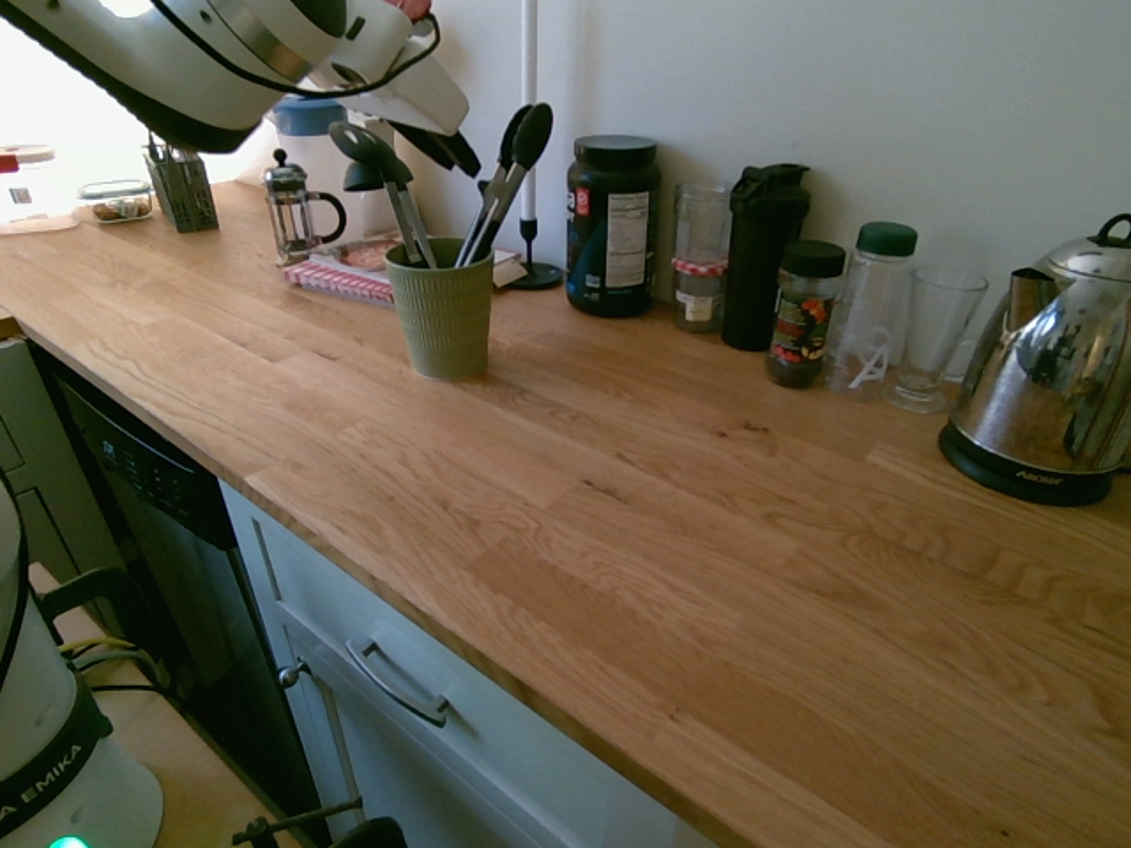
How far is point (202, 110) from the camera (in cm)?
50.9
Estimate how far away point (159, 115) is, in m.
0.51
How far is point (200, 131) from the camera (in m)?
0.52
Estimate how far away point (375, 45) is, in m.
0.57
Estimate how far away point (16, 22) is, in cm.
42.4
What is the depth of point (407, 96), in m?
0.60
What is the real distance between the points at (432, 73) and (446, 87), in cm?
1.7
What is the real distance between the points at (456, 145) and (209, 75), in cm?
27.5
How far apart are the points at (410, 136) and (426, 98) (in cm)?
14.0
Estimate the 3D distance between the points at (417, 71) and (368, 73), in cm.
4.4
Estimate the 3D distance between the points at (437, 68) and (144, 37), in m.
0.22
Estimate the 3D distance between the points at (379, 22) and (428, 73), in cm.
5.3
